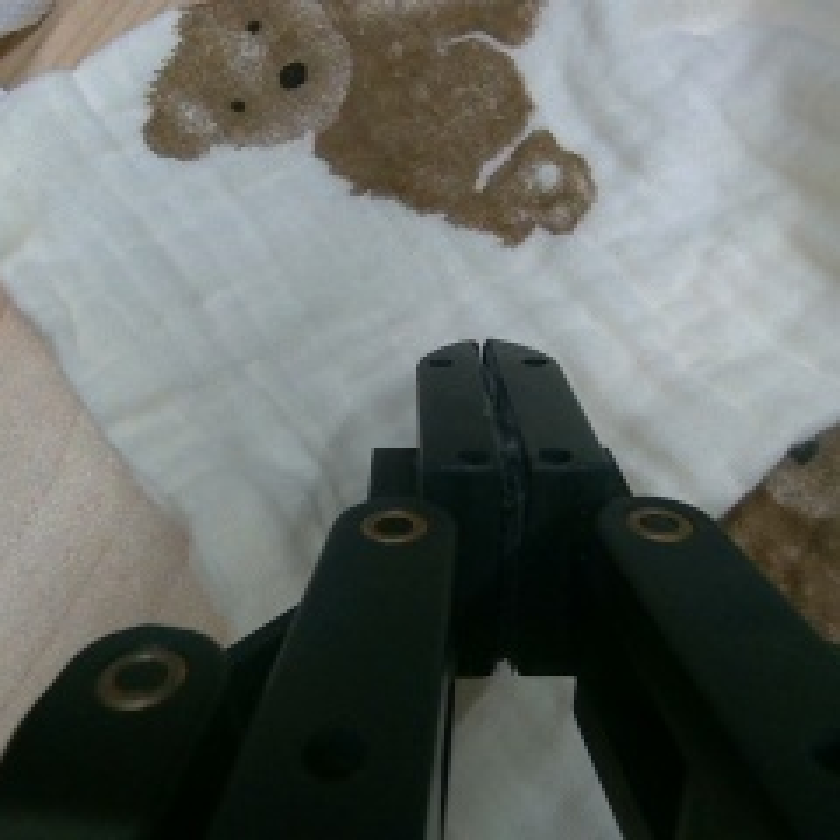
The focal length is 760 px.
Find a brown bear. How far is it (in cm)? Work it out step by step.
Location: (383, 78)
Endpoints: (148, 122), (526, 122)
Span in pixels = 526 − 148 = 378 px
True span ≈ 6.2 cm
Depth = focal length × true span ÷ span in pixels = 760 × 6.2 ÷ 378 = 12.5 cm
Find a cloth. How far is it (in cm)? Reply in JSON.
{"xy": [740, 194], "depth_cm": 11.4}
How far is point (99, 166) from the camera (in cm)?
12.1
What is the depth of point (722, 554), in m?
0.069
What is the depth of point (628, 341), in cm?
10.5
